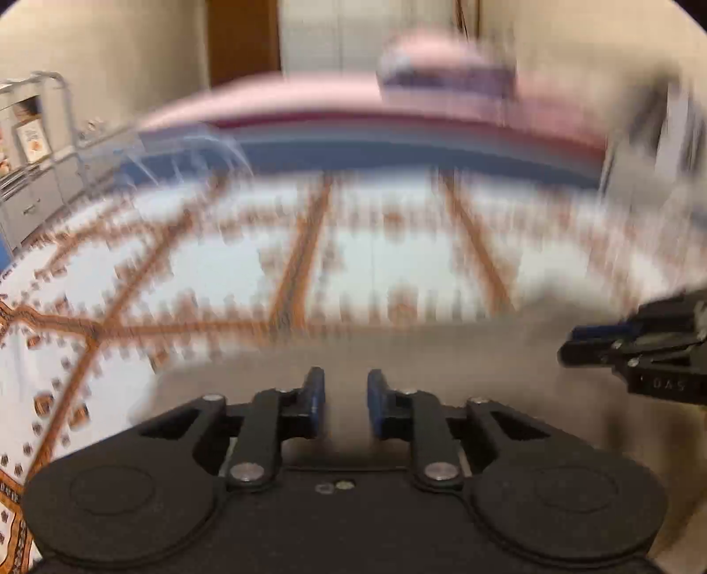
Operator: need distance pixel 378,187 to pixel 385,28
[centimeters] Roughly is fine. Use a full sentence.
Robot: Between pixel 378,187 and pixel 385,28, the distance is 348 cm.
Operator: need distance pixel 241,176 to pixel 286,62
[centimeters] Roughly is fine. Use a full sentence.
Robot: Between pixel 241,176 and pixel 286,62, the distance is 345 cm.
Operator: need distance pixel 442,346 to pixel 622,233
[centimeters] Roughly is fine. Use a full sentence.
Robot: Between pixel 442,346 and pixel 622,233, the distance is 49 cm.
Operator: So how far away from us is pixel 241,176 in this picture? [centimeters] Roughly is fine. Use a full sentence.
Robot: Pixel 241,176 appears at a camera distance of 54 cm.
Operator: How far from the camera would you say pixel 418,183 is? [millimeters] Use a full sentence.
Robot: In camera coordinates, pixel 418,183 has a depth of 501 mm.
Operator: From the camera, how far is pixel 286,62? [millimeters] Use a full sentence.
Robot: Pixel 286,62 appears at a camera distance of 2940 mm.
